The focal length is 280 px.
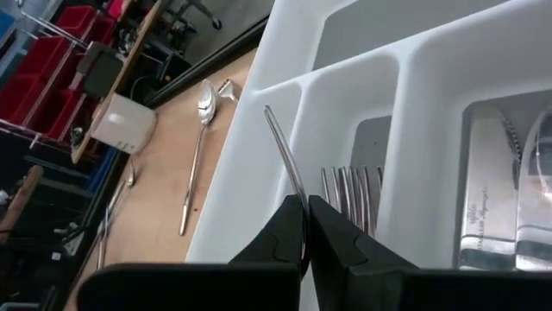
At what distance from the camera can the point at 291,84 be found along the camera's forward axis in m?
0.18

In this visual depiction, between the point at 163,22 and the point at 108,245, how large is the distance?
436.5cm

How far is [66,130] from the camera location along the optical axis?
305.8 centimetres

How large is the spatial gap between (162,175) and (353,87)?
34.0 centimetres

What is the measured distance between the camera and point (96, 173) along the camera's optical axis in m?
2.73

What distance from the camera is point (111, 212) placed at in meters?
0.54

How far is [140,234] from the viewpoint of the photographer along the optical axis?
391 mm

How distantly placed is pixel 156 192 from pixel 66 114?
3511 millimetres

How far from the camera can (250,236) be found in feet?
0.68

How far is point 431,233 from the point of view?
0.12m

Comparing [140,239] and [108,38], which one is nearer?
[140,239]

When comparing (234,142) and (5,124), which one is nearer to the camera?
(234,142)

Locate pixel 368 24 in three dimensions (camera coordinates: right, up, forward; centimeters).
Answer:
(6.8, 9.8, 20.6)

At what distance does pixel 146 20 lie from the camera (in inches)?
111.27

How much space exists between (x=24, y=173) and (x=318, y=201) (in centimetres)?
398.8

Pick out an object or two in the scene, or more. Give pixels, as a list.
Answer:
- fork (285, 160)

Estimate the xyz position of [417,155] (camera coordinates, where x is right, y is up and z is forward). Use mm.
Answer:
(60, 0, 118)

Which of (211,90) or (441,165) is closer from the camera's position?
(441,165)
